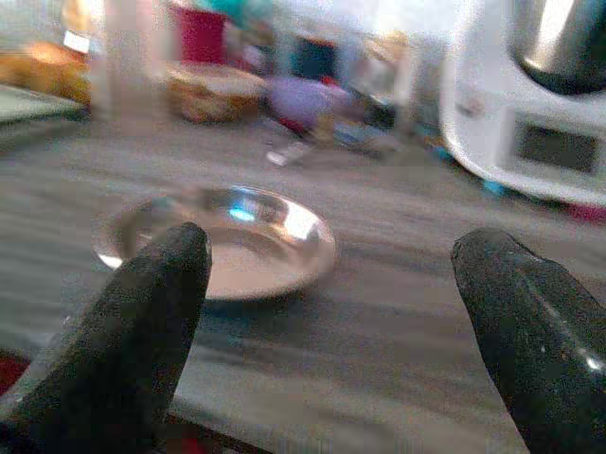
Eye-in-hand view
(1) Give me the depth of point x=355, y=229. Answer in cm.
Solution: The camera is 31.0 cm from point x=355, y=229.
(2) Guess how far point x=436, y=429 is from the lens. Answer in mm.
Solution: About 154 mm from the camera.
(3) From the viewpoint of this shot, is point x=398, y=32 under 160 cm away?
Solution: yes
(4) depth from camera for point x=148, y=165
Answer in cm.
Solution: I'd say 38.4 cm.
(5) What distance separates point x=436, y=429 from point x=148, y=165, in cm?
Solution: The distance is about 34.2 cm.
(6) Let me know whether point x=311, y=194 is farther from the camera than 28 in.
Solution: no
